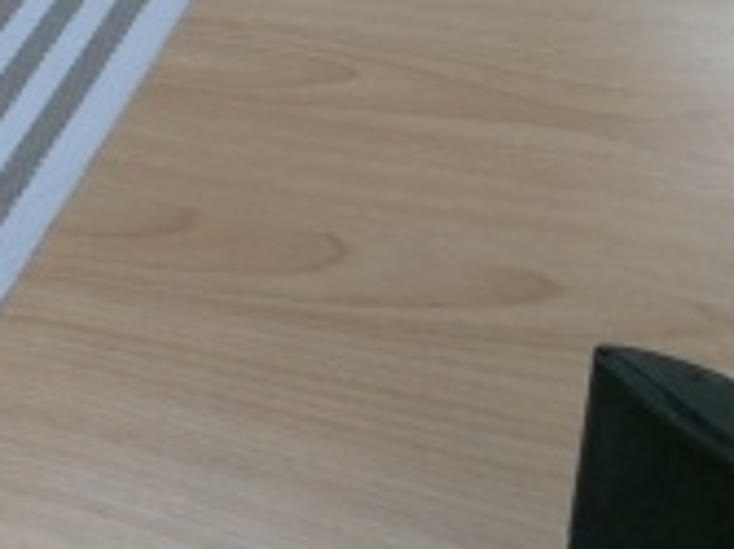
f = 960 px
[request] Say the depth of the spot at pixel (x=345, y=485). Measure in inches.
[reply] about 7.9 in
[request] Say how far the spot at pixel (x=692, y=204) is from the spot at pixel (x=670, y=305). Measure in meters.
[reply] about 0.030 m
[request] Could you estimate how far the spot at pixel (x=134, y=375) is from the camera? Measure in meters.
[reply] about 0.221 m
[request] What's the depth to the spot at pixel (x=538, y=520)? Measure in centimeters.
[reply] about 19.6 cm
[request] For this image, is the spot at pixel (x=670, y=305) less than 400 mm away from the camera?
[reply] yes
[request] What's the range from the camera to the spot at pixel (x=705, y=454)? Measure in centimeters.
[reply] about 8.4 cm
